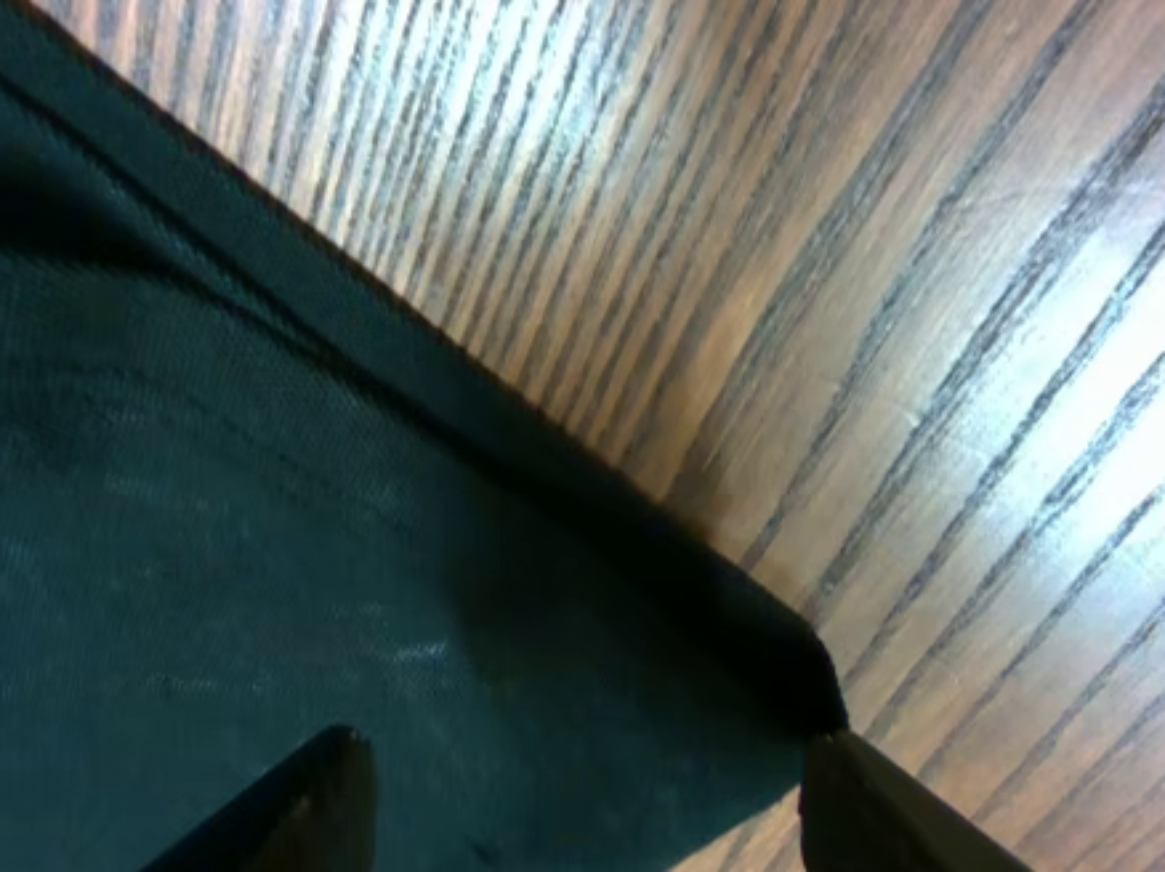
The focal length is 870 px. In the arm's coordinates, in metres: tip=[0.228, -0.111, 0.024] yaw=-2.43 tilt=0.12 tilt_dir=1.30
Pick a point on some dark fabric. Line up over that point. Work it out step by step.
Dark fabric: at (163, 525)
Where the gripper would land: (607, 604)
Gap right in the image ≈ -0.064 m
Gap up in the image ≈ 0.008 m
Image right, in the arm's axes = (cos(yaw), sin(yaw)) = (cos(-2.43), sin(-2.43)) = (-0.757, -0.653)
Image up, in the arm's axes = (-sin(yaw), cos(yaw)) = (0.653, -0.757)
Move = gap right × image right + gap up × image up = -0.064 × (-0.757, -0.653) + 0.008 × (0.653, -0.757) = (0.054, 0.036) m
Goal = tip + move = (0.228, -0.111) + (0.054, 0.036) = (0.282, -0.075) m
Distance to move = √(0.054² + 0.036²) = 0.065 m
Lined up before the move (within 0.02 m)? 0.065 ≥ 0.02, so no
